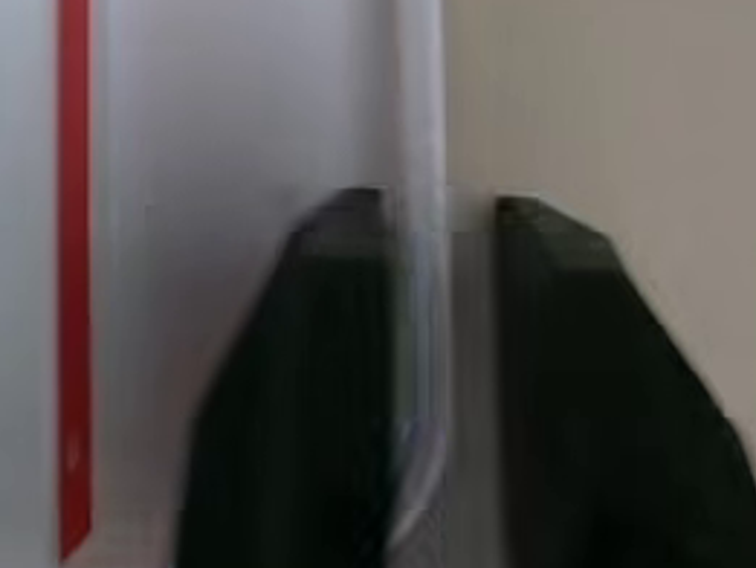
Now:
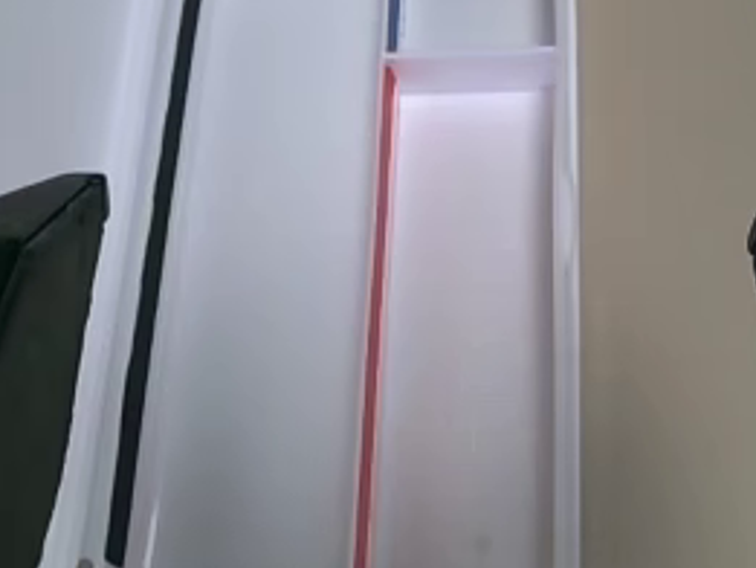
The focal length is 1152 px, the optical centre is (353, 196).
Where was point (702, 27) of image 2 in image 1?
out of view
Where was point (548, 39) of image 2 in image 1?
out of view
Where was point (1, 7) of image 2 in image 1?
out of view
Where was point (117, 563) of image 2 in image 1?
out of view
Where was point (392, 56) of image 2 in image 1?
out of view
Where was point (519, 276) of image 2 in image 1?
out of view
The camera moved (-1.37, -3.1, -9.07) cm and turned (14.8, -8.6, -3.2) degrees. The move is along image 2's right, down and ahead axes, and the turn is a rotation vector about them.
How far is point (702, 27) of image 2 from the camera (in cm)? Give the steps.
In image 1: out of view, so can't triangulate
Depth ≈ 24.4 cm
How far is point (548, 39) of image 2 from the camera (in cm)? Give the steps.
In image 1: out of view, so can't triangulate
Depth ≈ 24.9 cm
